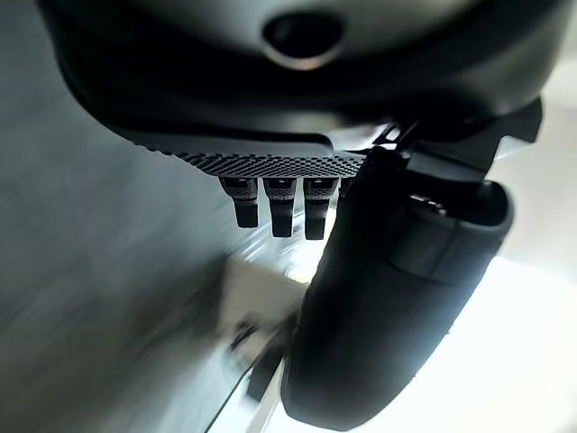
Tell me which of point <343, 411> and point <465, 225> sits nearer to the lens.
point <465, 225>
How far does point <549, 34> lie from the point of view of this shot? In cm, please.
4.2
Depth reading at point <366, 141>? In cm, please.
6.4
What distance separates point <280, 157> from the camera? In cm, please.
8.0
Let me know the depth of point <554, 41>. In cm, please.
4.3
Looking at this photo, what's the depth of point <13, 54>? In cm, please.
15.0
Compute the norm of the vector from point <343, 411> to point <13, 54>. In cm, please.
24.3
